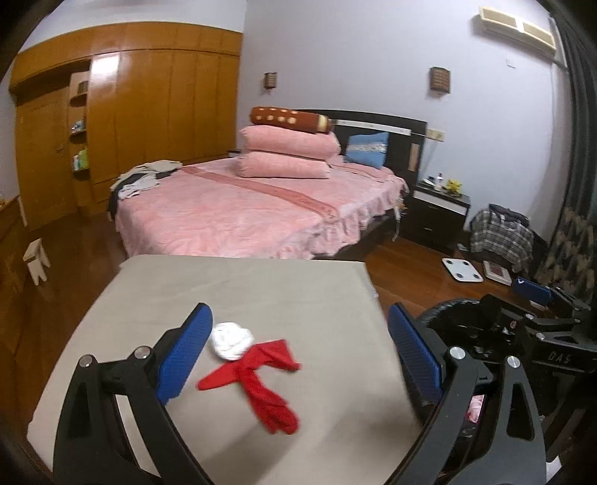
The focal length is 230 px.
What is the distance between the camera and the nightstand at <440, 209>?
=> 153 cm
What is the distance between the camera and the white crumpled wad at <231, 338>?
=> 28 cm
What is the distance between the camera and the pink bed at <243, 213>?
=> 88 cm
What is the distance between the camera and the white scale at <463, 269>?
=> 141 cm
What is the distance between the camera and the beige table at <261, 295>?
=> 42 cm
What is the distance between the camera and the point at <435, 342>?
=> 7 cm
